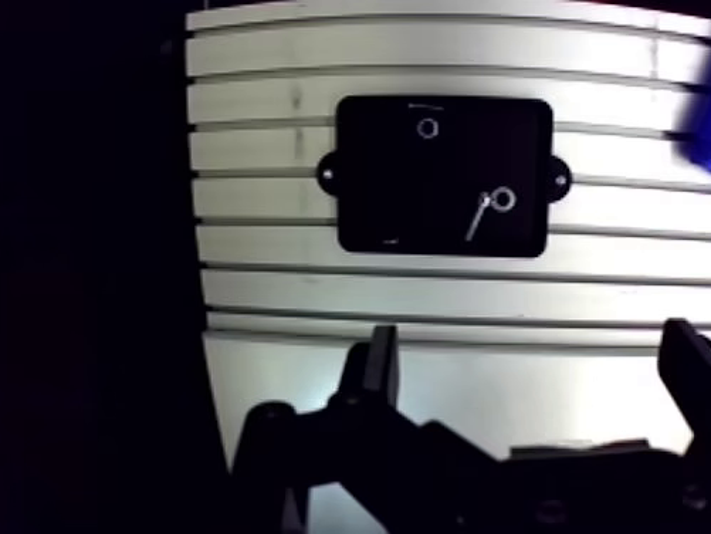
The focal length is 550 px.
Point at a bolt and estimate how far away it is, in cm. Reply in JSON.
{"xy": [477, 220], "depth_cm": 51.4}
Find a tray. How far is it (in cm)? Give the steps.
Location: (389, 185)
Opposite edges: (315, 171), (571, 179)
Span in pixels = √((571 - 315)² + (179 - 171)²) = 256 px
Actual span ≈ 24.4 cm
Depth = focal length × actual span / span in pixels = 550 × 24.4 / 256 = 52.4 cm
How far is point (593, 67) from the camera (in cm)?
47.3
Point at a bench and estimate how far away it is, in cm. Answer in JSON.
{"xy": [403, 298], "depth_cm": 55.5}
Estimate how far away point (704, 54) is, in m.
0.459
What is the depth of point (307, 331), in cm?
57.4
